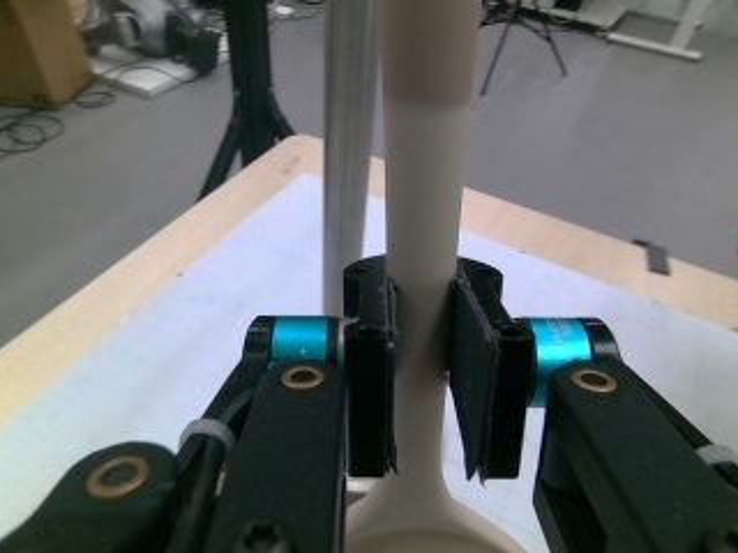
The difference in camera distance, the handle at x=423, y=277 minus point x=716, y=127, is -214 centimetres.
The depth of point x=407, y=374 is 10 centimetres.
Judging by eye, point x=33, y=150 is 162 centimetres from the camera.
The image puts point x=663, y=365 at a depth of 41 centimetres.
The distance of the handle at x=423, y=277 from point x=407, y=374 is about 2 centimetres.
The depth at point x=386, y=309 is 8 centimetres.
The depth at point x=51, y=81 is 176 centimetres.
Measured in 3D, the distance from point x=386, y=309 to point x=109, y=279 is 42 centimetres.
